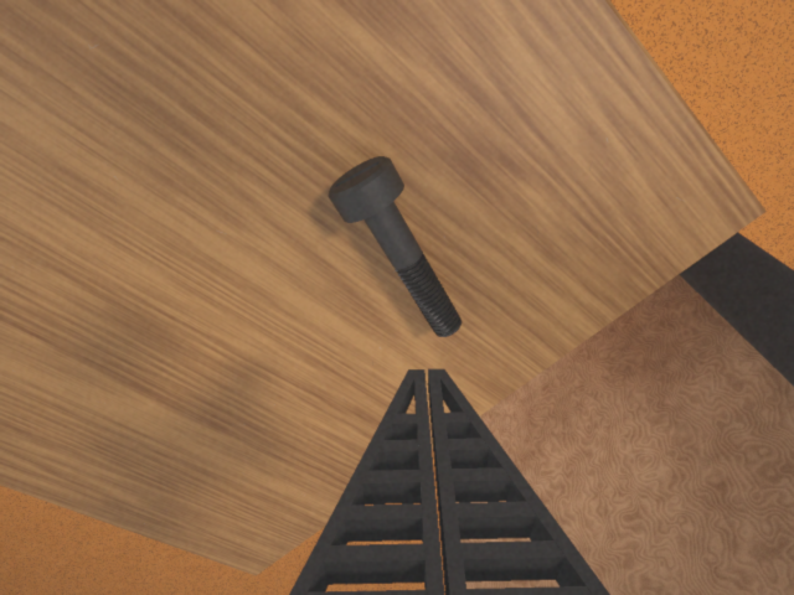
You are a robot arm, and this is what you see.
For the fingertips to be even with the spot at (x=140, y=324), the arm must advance 15 centimeters.
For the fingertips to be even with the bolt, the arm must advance 13 centimeters.
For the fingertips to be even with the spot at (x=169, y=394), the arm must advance 15 centimeters.
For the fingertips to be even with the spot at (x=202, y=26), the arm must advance 16 centimeters.
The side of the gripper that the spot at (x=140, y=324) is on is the left.
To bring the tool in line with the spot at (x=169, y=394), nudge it left.
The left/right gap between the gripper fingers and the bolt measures 1 centimeter left.
